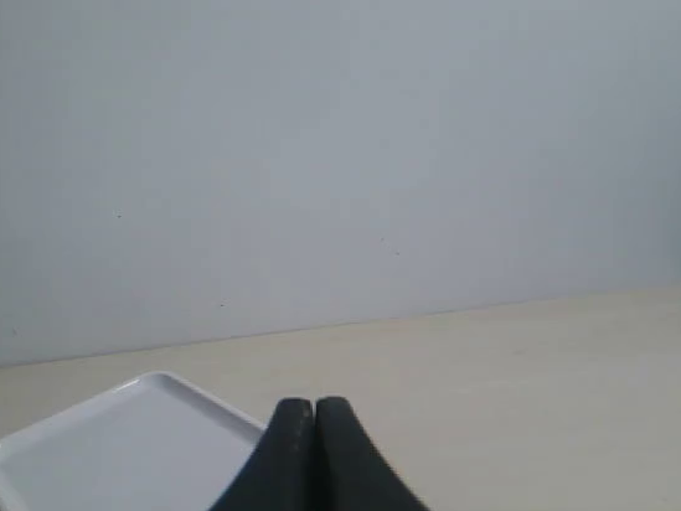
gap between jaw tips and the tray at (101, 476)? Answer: Something like 41.8 cm.
